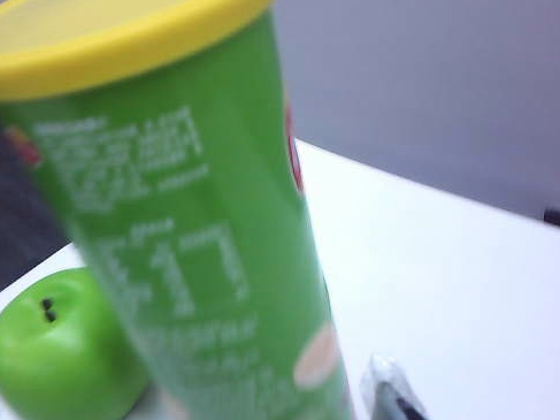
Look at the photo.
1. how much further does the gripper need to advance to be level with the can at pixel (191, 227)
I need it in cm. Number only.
3.1
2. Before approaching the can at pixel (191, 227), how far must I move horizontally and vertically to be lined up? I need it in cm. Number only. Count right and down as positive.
[0.2, -1.5]
